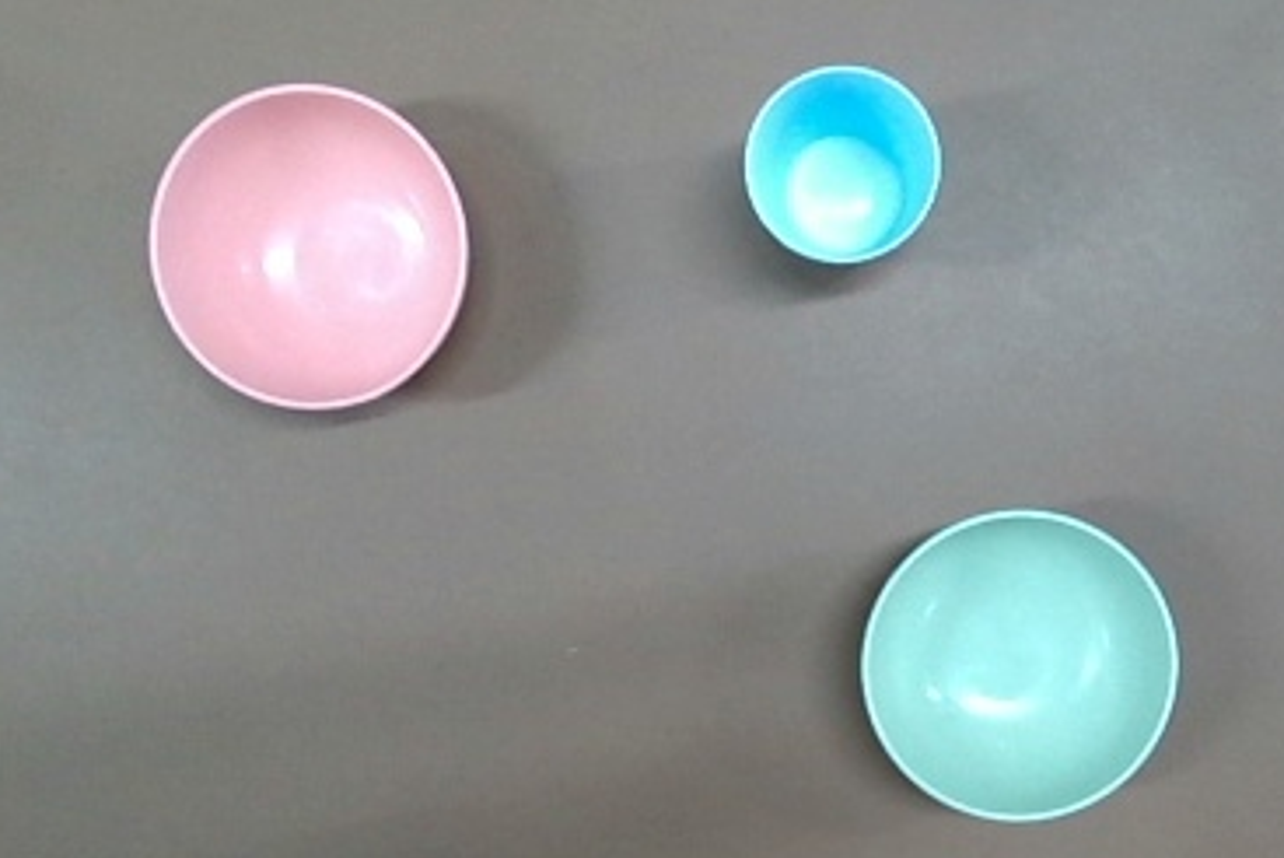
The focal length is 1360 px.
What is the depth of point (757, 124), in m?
0.57
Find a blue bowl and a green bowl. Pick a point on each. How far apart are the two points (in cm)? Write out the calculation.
Blue bowl: pixel (841, 152), depth ≈ 61.3 cm
Green bowl: pixel (1019, 653), depth ≈ 63.3 cm
Difference across the image ≈ 24.3 cm
Depth difference = 63.3 - 61.3 = 2.0 cm
Total distance = √(difference across the image² + depth difference²) = √(24.3² + 2.0²) = 24.4 cm
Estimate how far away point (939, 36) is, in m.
0.61
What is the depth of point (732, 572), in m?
0.64
